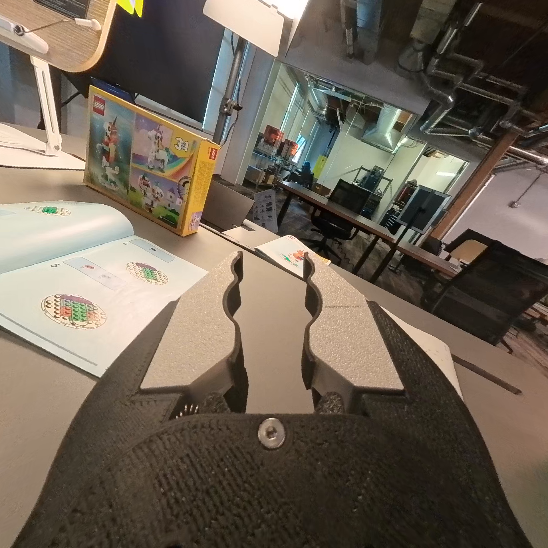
### Between the open instruction booklet seen at (89, 290) and the grey table seen at (44, 444), what's the distance? No need to be exact.
roughly 121 mm

### Depth to the white lamp stand seen at (44, 98), please. No need to be exact.
roughly 363 mm

### Tell me: the surface at (129, 304) or the grey table seen at (44, 444), which is nearer the camera?
the grey table seen at (44, 444)

### the depth at the yellow set box seen at (148, 175)? No need to be exact.
roughly 338 mm

### depth from camera for the open instruction booklet seen at (89, 290)
No need to be exact.
roughly 200 mm

